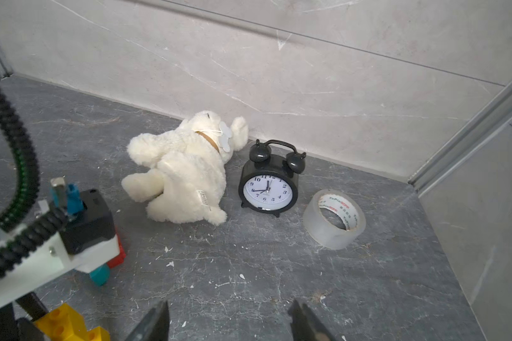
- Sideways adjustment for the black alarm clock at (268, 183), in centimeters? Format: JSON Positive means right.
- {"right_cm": 5.5}
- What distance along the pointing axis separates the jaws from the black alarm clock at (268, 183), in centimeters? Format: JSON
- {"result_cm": 25.5}
